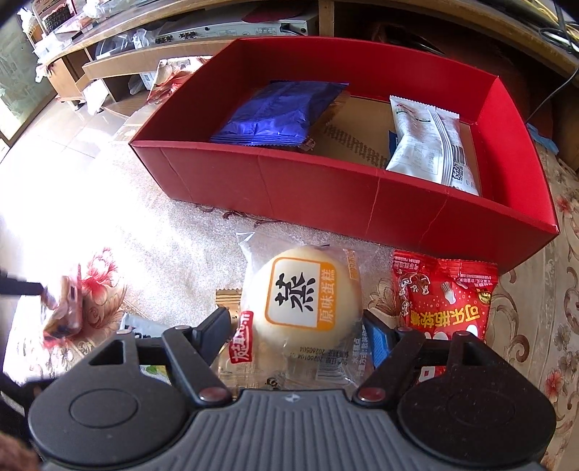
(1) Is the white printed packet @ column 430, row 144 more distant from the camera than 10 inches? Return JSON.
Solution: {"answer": false}
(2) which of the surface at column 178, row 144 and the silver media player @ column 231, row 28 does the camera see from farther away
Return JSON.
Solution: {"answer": "silver media player @ column 231, row 28"}
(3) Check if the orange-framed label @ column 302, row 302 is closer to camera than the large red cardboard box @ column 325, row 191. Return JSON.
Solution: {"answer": true}
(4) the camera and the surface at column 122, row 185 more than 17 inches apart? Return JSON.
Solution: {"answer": false}
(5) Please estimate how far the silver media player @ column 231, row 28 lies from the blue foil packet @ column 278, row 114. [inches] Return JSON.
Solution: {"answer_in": 10.6}
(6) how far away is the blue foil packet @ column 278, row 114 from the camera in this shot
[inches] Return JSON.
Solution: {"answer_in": 6.6}
